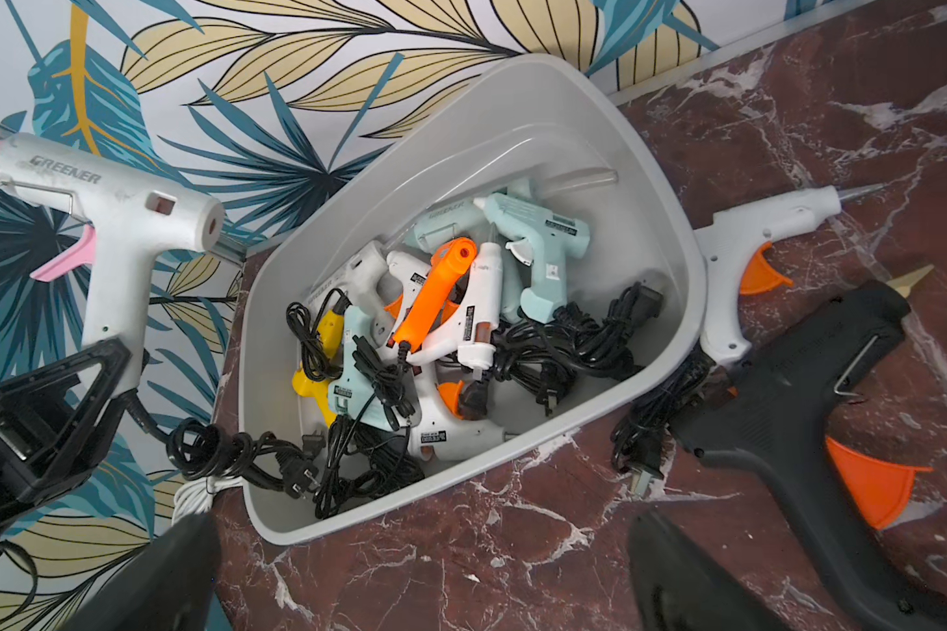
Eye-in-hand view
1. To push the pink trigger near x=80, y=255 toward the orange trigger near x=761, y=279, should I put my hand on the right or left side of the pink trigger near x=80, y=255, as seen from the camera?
Left
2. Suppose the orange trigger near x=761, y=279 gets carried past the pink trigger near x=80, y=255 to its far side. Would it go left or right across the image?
Left
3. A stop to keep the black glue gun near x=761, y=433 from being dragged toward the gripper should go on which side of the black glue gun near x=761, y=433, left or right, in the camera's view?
Left
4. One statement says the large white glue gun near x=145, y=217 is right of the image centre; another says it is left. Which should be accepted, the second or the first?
The second
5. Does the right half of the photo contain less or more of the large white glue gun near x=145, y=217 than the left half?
Less
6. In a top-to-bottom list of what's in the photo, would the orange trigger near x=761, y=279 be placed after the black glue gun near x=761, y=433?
No
